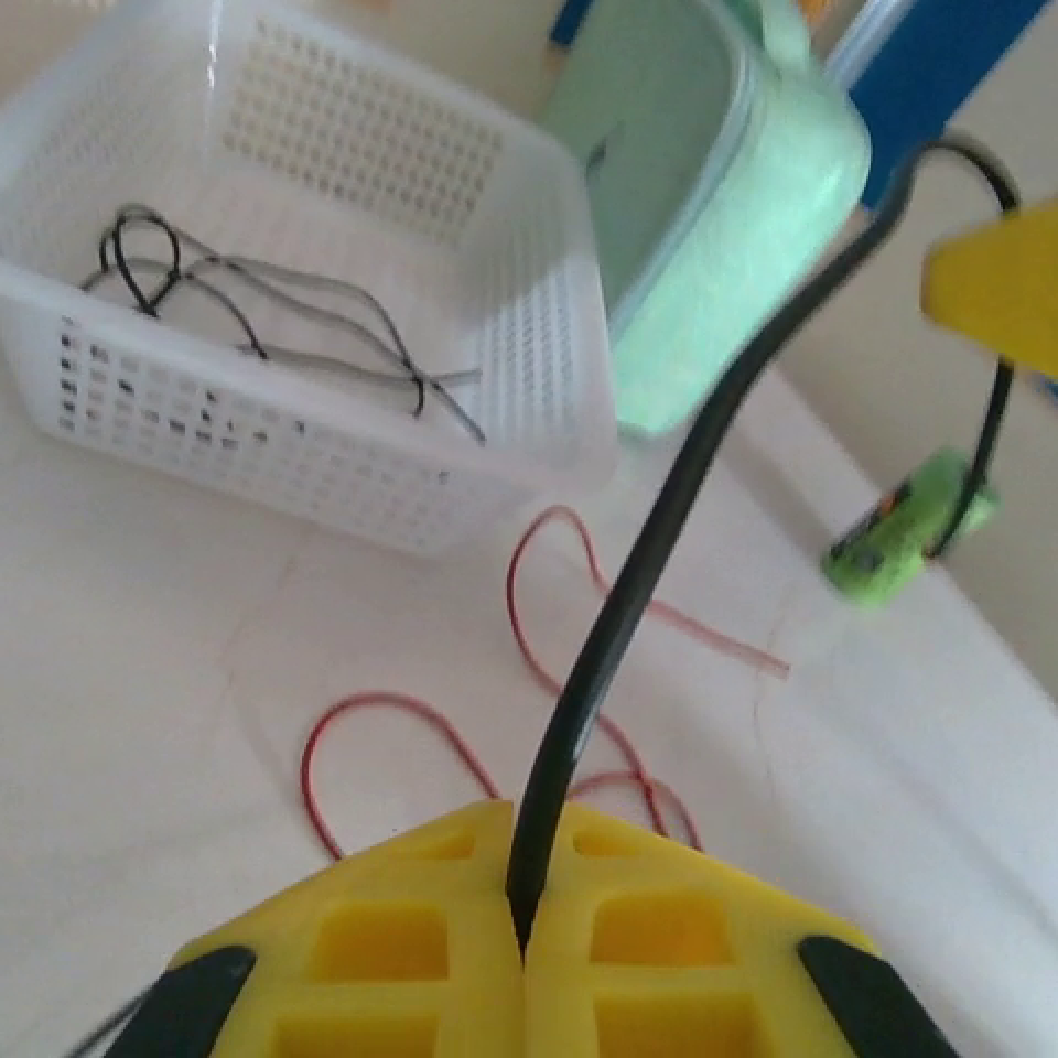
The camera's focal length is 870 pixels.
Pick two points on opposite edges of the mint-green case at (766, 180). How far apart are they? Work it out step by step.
Real span ≈ 15.0 cm
Edge pixels: (596, 224), (868, 155)
Span in the image = √((868 - 596)² + (224 - 155)²) = 281 px
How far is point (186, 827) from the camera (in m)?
0.292
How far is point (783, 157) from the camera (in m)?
0.421
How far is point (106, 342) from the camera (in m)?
0.283
